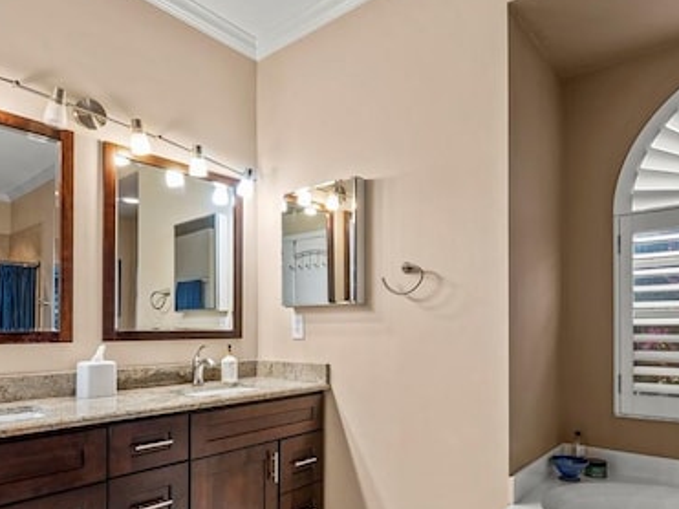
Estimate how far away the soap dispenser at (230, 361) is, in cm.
261.3
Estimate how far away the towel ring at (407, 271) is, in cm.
227.5
